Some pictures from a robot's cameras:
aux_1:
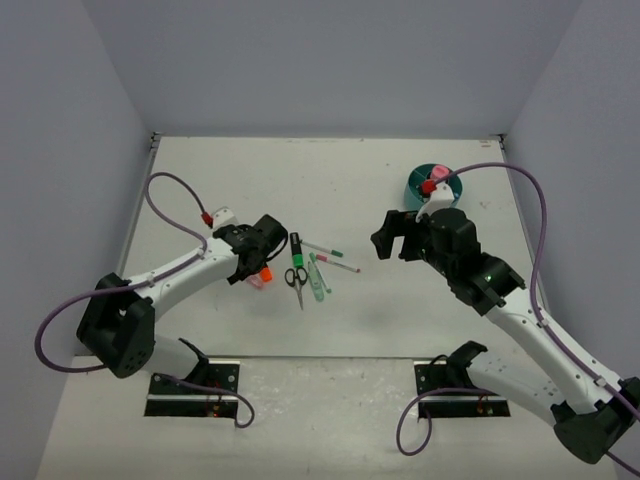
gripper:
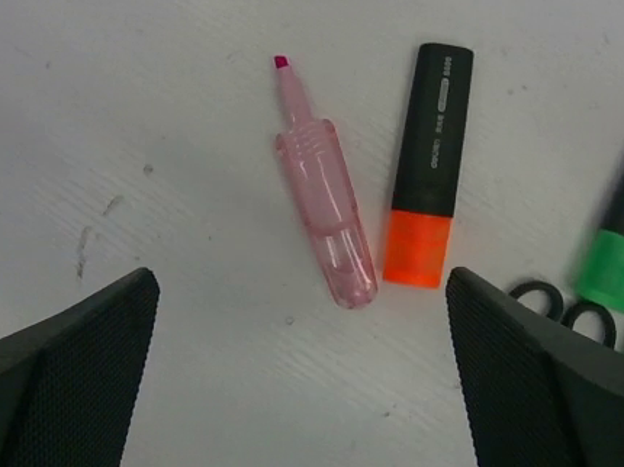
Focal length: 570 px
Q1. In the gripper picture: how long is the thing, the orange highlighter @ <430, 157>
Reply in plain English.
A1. The maximum extent of the orange highlighter @ <430, 157> is roughly 104 millimetres.

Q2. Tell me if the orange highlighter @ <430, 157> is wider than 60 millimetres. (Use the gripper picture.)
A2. nope

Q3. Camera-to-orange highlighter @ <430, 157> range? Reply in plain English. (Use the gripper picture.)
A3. Seen from the camera, the orange highlighter @ <430, 157> lies at a depth of 240 millimetres.

